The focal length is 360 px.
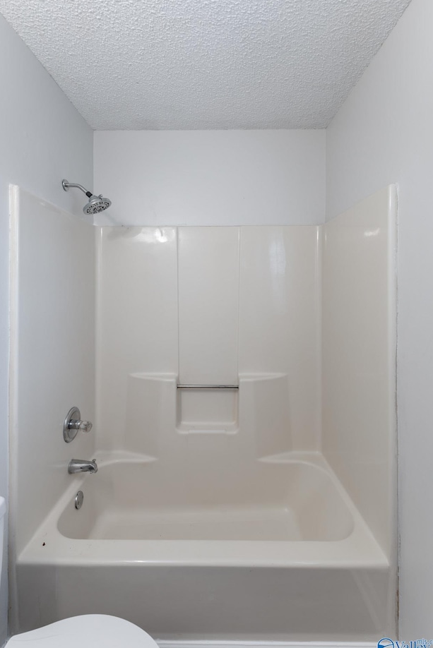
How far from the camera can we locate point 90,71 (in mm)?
1503

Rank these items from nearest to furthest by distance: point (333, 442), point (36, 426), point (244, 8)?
point (244, 8) < point (36, 426) < point (333, 442)

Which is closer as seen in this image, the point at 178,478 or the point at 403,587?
the point at 403,587

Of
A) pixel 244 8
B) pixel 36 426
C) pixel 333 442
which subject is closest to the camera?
pixel 244 8

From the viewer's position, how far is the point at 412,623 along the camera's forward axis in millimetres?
1166

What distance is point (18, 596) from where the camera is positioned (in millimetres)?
1287

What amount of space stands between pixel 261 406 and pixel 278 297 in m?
0.63

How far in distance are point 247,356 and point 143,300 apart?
0.68 m

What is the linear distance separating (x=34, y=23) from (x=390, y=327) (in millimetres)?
1600

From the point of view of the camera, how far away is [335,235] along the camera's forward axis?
1.83m

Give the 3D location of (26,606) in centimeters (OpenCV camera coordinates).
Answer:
(-67, 100, 129)

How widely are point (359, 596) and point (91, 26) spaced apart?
2.18m

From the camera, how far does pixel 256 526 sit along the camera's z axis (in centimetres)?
199

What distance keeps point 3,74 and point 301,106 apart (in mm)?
1295

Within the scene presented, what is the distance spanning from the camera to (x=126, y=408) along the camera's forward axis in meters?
2.11

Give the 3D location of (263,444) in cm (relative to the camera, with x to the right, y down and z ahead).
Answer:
(27, 69, 208)

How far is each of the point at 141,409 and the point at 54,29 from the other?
5.68ft

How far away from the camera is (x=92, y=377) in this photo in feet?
6.71

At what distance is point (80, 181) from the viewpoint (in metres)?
1.90

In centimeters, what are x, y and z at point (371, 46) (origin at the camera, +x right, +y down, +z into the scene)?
(58, -103, 135)

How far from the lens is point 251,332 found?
6.88ft

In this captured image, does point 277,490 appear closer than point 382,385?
No

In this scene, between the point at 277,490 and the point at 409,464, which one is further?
the point at 277,490
